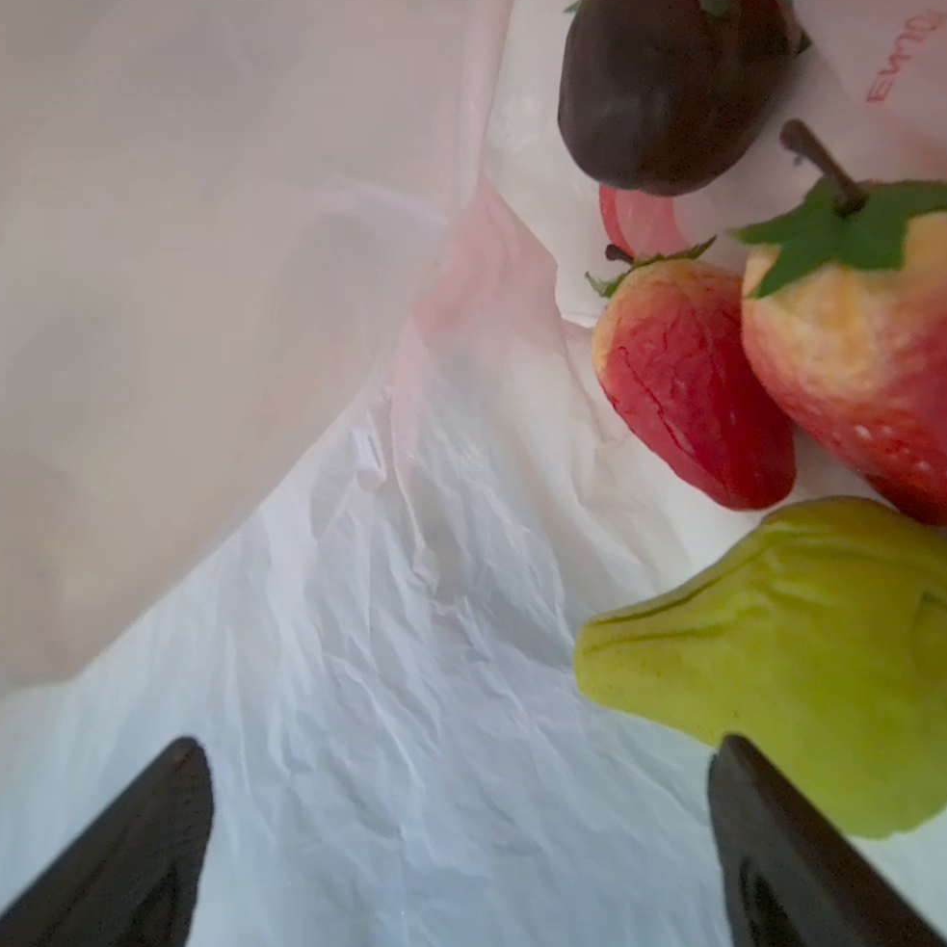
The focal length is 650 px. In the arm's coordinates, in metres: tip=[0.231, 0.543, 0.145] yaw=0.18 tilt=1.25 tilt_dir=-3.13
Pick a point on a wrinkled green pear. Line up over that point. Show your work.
Wrinkled green pear: pixel (814, 659)
Where the gripper would land: (832, 655)
Offset right in the picture ≈ -0.002 m
Offset up in the picture ≈ -0.003 m
Picture right, in the arm's axes = (cos(yaw), sin(yaw)) = (cos(0.18), sin(0.18)) = (0.984, 0.179)
Picture up, in the arm's axes = (-sin(yaw), cos(yaw)) = (-0.179, 0.984)
Move = offset right × picture right + offset up × picture up = -0.002 × (0.984, 0.179) + (-0.003) × (-0.179, 0.984) = (-0.001, -0.003) m
Target = tip + move = (0.231, 0.543) + (-0.001, -0.003) = (0.230, 0.540) m
Length of the move = √((-0.001)² + (-0.003)²) = 0.003 m
Lined up before the move (within 0.02 m)? 0.003 < 0.02, so yes
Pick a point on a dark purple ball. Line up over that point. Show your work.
Dark purple ball: pixel (674, 59)
Where the gripper would land: (832, 655)
Offset right in the picture ≈ -0.084 m
Offset up in the picture ≈ 0.105 m
Picture right, in the arm's axes = (cos(yaw), sin(yaw)) = (cos(0.18), sin(0.18)) = (0.984, 0.179)
Picture up, in the arm's axes = (-sin(yaw), cos(yaw)) = (-0.179, 0.984)
Move = offset right × picture right + offset up × picture up = -0.084 × (0.984, 0.179) + 0.105 × (-0.179, 0.984) = (-0.101, 0.088) m
Target = tip + move = (0.231, 0.543) + (-0.101, 0.088) = (0.130, 0.631) m
Length of the move = √((-0.101)² + 0.088²) = 0.134 m
Lined up before the move (within 0.02 m)? 0.134 ≥ 0.02, so no
